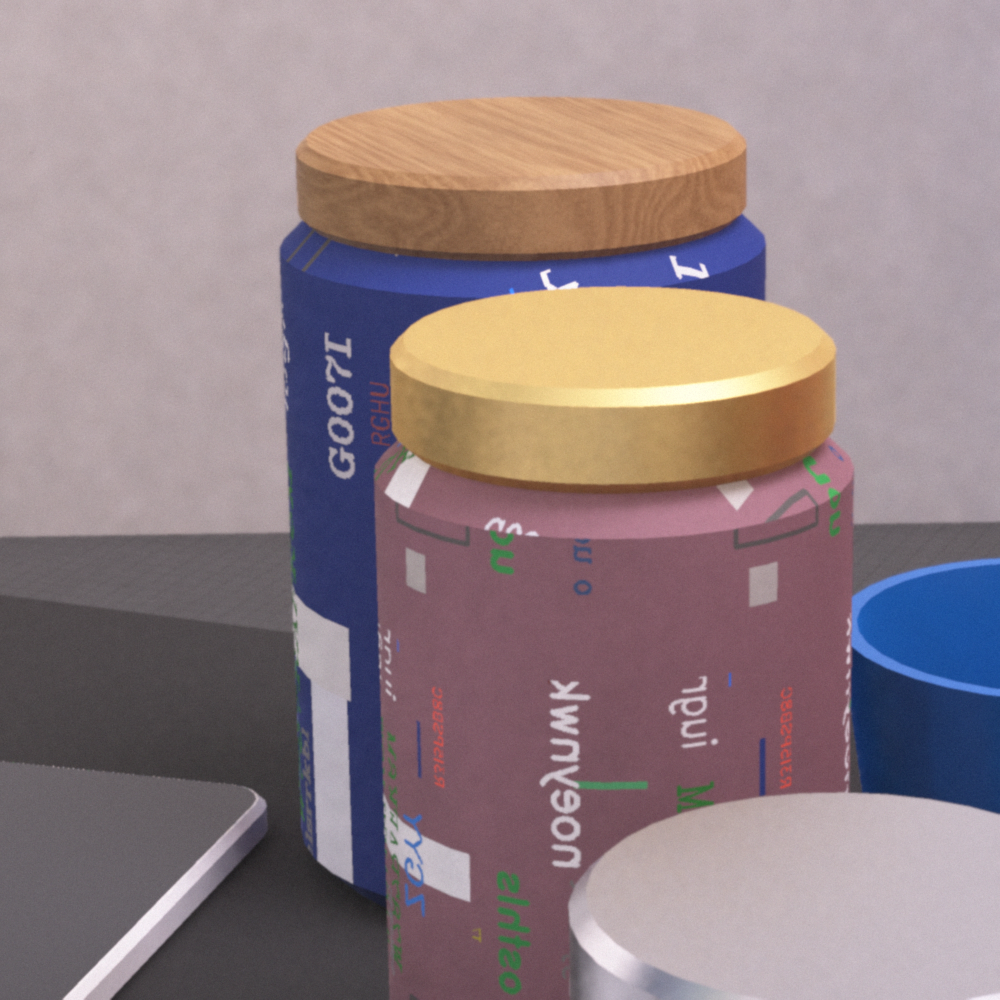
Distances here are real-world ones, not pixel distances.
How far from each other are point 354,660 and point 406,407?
135 mm

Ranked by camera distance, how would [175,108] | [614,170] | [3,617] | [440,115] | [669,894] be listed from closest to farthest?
[669,894]
[614,170]
[440,115]
[3,617]
[175,108]

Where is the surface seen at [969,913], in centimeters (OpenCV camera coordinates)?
(5.2, 4.6, 36.4)

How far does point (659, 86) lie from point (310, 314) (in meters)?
3.00

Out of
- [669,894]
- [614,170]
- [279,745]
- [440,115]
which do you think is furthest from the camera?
[279,745]

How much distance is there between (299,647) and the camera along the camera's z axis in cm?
61.7

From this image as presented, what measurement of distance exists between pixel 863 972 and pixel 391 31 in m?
3.23

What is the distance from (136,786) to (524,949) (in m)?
0.20

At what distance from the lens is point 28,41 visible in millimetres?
3537

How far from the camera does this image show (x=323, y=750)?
61.2cm

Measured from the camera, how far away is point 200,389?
143.64 inches

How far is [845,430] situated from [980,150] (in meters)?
0.34

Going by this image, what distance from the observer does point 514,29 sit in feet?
11.58

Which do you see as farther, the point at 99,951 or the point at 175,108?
the point at 175,108

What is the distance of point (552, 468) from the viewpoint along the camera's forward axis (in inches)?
17.84

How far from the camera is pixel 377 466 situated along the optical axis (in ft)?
1.59

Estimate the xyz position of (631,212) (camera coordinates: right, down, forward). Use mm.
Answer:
(23, -50, 568)

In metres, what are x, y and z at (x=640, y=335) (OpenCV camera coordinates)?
(0.020, -0.024, 0.479)

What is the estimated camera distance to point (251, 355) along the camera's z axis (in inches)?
143.18

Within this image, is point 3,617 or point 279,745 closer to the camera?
point 279,745

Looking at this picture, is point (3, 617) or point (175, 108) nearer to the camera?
point (3, 617)

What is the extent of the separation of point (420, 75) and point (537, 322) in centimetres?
308.9

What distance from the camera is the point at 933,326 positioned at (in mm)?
3623
